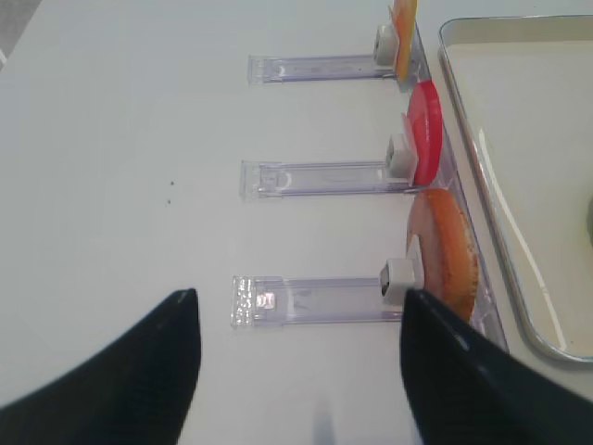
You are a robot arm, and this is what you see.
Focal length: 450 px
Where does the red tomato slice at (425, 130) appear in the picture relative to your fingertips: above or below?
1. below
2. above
2
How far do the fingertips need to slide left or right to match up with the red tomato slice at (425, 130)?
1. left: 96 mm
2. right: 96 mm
2
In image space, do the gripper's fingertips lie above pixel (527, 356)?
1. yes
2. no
1
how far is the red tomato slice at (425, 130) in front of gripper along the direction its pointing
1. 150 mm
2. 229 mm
2
